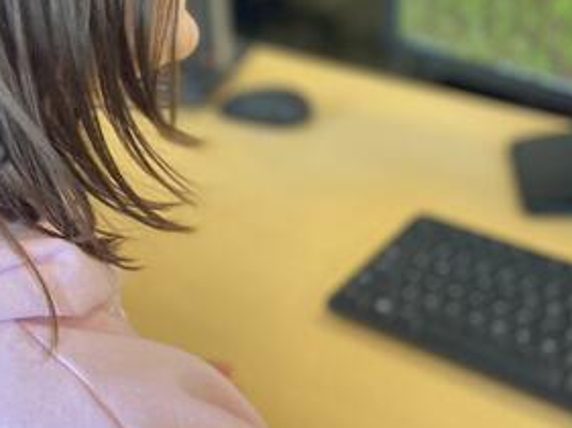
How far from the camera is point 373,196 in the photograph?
38.9 inches

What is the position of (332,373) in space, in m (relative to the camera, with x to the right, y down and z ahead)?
(0.03, 0.12, 0.77)

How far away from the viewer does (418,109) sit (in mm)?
1144

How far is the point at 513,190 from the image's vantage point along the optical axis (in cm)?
99

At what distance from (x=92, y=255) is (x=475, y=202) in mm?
502

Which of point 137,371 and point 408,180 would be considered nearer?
point 137,371

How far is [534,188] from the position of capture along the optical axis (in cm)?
96

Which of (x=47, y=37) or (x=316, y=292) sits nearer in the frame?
(x=47, y=37)

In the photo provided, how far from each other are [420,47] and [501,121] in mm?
132

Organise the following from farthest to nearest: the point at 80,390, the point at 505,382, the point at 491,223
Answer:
the point at 491,223
the point at 505,382
the point at 80,390

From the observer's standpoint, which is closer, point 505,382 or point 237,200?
point 505,382

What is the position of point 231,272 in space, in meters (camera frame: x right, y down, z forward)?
(-0.04, 0.05, 0.89)

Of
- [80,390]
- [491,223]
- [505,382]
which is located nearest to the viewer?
[80,390]

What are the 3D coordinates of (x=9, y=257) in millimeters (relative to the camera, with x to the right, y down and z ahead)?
(-126, 20, 501)

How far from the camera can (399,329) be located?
0.79m

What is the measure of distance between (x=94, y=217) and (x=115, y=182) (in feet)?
0.07

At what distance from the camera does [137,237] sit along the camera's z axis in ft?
2.11

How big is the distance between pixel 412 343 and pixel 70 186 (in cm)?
34

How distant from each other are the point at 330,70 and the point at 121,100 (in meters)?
0.70

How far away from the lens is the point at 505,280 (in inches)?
31.8

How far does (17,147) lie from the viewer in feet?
1.66

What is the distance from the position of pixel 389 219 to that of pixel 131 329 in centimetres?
42

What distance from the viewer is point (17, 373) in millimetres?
483
